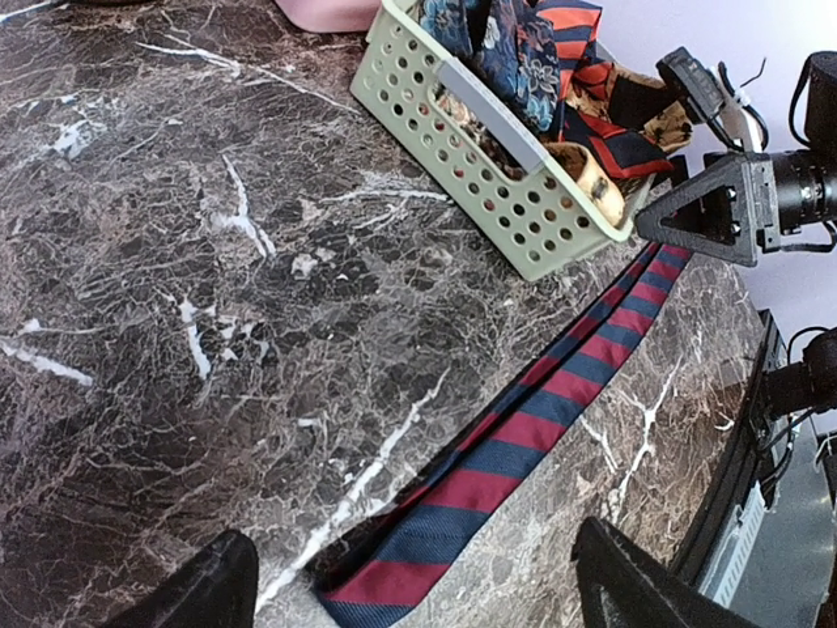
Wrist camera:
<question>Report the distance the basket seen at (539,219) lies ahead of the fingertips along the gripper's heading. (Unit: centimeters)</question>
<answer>19.9</answer>
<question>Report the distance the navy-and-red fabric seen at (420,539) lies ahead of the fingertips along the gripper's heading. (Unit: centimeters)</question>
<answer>7.1</answer>
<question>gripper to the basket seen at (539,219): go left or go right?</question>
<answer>right</answer>
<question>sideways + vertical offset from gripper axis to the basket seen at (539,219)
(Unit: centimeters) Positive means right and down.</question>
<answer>[7.6, -3.5]</answer>
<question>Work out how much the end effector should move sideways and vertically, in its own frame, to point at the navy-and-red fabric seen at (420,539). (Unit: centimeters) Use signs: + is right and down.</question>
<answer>[0.3, 8.7]</answer>
